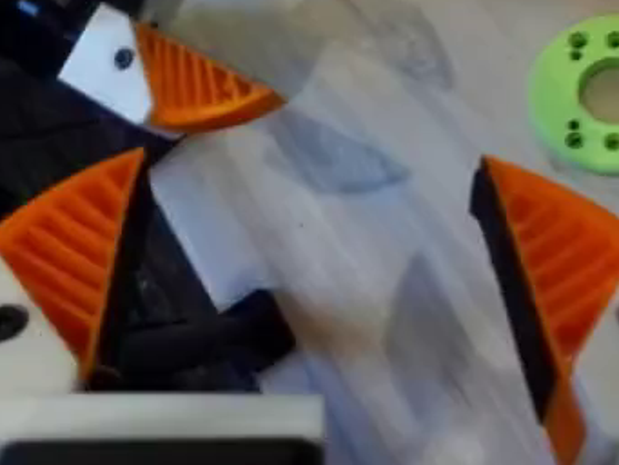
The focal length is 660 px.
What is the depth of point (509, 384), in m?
0.373
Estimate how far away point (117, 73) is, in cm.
28.9
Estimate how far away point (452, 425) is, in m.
0.382
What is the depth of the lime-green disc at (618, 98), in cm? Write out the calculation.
Physical size ≈ 8.7 cm
Endpoints: (618, 15), (618, 173)
Apparent size = 173 − 15 = 158 px
Distance from the camera = focal length × physical size ÷ apparent size = 660 × 8.7 ÷ 158 = 36.3 cm
